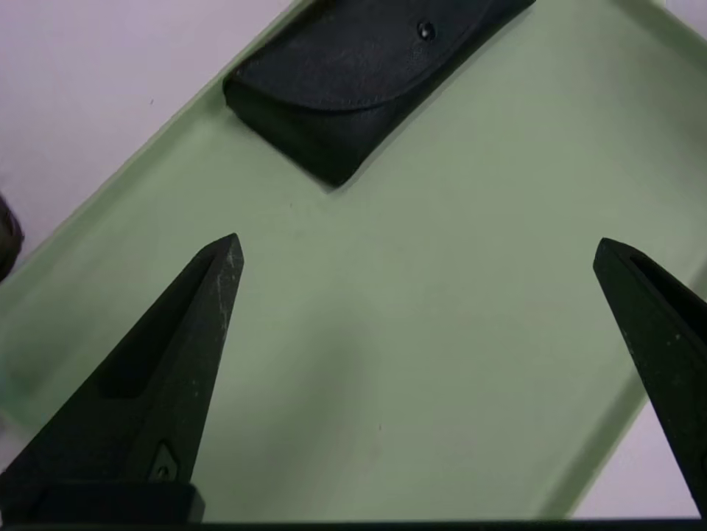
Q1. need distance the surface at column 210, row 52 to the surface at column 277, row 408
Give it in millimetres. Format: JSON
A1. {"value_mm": 192}

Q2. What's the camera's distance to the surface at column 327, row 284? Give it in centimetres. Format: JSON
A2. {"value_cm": 23.9}

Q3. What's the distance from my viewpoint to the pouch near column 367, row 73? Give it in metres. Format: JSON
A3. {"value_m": 0.225}

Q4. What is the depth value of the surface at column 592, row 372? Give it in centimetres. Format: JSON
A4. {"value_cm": 23.4}

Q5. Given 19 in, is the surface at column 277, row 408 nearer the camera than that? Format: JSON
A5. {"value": true}

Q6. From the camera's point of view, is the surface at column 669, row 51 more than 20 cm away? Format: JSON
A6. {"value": true}

